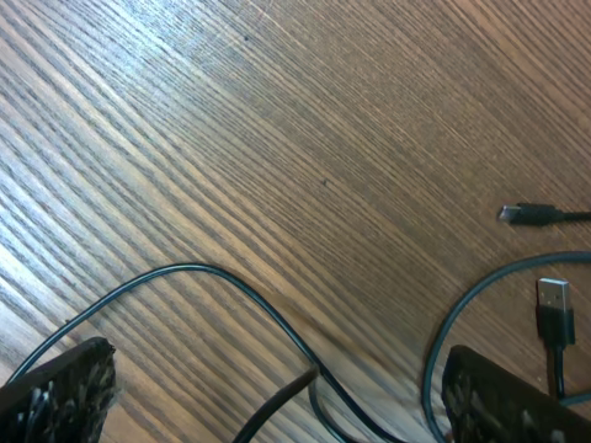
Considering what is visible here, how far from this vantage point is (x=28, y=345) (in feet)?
0.558

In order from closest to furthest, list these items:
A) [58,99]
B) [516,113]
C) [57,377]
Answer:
[57,377]
[58,99]
[516,113]

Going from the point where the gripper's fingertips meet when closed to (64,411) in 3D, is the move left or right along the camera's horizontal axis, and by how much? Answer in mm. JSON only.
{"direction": "left", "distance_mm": 41}

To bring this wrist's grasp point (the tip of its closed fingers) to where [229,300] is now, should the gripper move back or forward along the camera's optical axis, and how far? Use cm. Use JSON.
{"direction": "forward", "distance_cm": 8.2}

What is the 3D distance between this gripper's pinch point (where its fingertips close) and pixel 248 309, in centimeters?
8.5

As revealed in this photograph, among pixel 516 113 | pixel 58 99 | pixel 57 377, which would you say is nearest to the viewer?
pixel 57 377

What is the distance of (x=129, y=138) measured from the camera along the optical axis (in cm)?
16.5

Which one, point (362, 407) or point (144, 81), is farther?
point (362, 407)

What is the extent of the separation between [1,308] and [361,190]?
164 millimetres

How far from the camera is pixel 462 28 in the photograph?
175 millimetres

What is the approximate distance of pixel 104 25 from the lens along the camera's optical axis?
0.159 m

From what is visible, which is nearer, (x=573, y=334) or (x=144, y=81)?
(x=144, y=81)

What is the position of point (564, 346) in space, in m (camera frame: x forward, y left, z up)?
(0.191, -0.127, -0.059)

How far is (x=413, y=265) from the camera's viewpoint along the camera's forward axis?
0.603 ft

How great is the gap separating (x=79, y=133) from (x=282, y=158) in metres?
0.085

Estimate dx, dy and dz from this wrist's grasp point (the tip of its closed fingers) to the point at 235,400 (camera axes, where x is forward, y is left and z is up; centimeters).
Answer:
(8.7, 2.4, -4.8)

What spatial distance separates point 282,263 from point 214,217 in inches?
1.42

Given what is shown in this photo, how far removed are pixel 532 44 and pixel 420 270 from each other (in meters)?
0.112

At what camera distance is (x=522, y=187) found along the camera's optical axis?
0.608ft

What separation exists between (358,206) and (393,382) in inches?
3.36

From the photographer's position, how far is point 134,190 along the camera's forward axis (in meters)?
0.168

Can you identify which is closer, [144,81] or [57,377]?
[57,377]

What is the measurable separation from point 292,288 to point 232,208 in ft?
0.146

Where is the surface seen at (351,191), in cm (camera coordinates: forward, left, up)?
(17.7, -2.5, 1.3)

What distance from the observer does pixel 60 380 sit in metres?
0.073

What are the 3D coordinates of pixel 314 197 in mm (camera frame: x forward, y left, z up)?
(176, -8, 11)

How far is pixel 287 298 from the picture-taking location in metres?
0.179
